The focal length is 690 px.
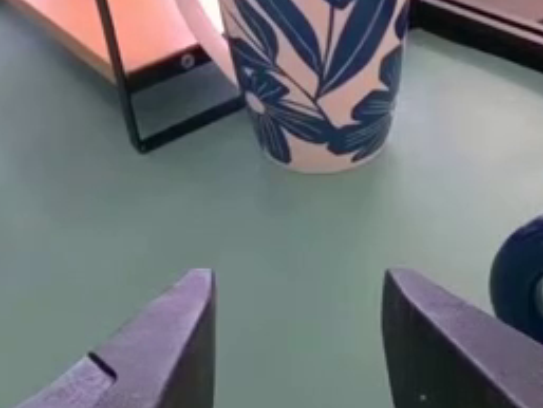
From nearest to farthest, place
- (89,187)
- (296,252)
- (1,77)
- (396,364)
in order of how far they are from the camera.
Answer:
1. (396,364)
2. (296,252)
3. (89,187)
4. (1,77)

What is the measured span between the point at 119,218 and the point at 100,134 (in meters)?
0.082

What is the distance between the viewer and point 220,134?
0.370 metres

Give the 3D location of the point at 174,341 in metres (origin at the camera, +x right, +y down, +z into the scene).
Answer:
(-0.011, 0.016, 0.078)

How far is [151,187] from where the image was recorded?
0.338 m

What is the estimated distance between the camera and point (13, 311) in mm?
276

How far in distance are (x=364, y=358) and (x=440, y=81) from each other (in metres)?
0.208

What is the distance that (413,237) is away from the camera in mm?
291

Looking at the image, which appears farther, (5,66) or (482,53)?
(5,66)

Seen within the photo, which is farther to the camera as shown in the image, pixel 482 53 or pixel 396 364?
pixel 482 53

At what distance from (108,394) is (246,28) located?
23.7cm

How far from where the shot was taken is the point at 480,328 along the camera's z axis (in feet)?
0.278

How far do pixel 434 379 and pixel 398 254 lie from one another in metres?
0.199

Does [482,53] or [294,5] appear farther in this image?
[482,53]

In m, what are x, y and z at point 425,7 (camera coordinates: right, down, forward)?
(0.098, -0.126, 0.440)

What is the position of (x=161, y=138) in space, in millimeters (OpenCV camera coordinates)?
(-59, -35, 364)

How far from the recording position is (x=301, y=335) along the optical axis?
9.98 inches

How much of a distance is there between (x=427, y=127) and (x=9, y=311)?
0.724 feet

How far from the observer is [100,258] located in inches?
11.69

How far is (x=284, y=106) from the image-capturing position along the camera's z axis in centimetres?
29.8

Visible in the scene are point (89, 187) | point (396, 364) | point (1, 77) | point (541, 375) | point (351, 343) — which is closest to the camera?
point (541, 375)

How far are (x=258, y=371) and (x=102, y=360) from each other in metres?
0.175

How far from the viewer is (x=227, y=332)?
25.7 cm
